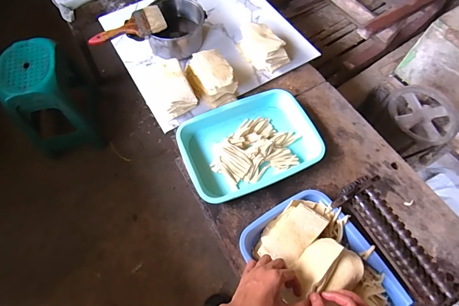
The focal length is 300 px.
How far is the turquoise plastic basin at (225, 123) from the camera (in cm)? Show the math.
Edges: (186, 169), (310, 119)
Physical size across the view ≈ 32.7 cm
Apparent size = √((310 − 186)² + (169 − 119)²) = 134 px
Distance from the camera = focal length × physical size ÷ apparent size = 300 × 32.7 ÷ 134 = 73.2 cm
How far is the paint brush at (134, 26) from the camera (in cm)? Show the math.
Edges: (88, 44), (163, 15)
Physical size across the view ≈ 21.5 cm
Apparent size = √((163 − 88)² + (44 − 15)²) = 80 px
Distance from the camera = focal length × physical size ÷ apparent size = 300 × 21.5 ÷ 80 = 80.6 cm
